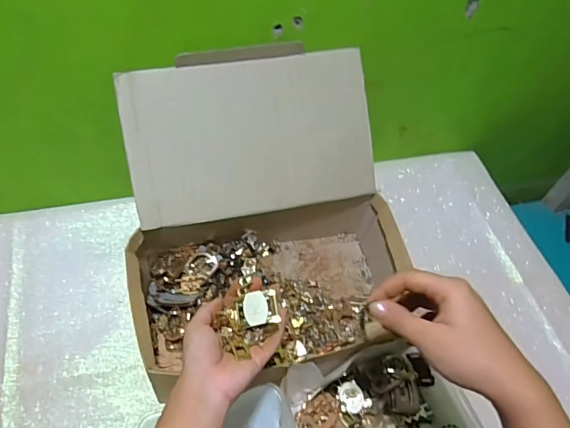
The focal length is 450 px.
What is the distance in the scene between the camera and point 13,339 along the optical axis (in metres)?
0.561

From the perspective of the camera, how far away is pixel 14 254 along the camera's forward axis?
2.081ft

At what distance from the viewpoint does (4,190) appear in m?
0.635

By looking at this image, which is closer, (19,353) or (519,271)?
(19,353)

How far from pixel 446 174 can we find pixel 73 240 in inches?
24.37

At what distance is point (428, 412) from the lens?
552mm

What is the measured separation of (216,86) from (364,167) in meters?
0.222

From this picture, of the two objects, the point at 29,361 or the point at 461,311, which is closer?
the point at 461,311

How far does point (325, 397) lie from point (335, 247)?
0.240 meters

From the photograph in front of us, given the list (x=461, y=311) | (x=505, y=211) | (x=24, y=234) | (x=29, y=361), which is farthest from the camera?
(x=505, y=211)

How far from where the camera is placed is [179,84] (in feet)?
1.864

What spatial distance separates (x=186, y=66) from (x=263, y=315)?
0.326m

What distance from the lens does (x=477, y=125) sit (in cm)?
85.0

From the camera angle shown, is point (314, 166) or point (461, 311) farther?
point (314, 166)

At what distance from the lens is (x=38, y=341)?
56.0 centimetres

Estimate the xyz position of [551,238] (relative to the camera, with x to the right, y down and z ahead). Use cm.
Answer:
(54.0, 5.1, 96.0)

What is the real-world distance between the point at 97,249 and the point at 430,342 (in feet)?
1.663

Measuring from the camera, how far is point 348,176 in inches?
24.54

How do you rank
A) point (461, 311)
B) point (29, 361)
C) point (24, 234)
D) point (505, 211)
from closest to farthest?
point (461, 311) < point (29, 361) < point (24, 234) < point (505, 211)

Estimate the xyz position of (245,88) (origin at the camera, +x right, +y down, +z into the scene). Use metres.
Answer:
(-0.052, -0.161, 0.596)

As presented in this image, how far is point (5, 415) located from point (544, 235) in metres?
0.994

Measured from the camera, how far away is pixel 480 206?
0.764 meters

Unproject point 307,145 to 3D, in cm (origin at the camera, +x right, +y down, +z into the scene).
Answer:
(2.9, -9.0, 61.3)
